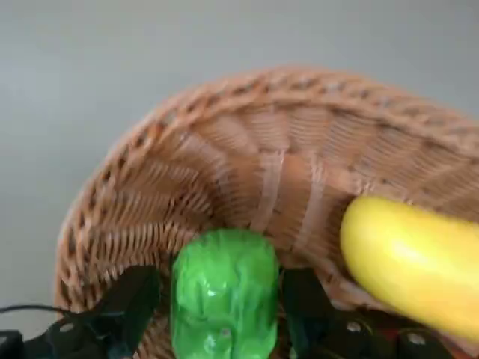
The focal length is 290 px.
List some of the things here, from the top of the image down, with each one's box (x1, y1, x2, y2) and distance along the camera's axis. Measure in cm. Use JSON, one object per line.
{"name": "brown wicker basket", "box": [55, 68, 479, 311], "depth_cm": 19.7}
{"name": "yellow vegetable", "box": [341, 197, 479, 341], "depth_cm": 14.8}

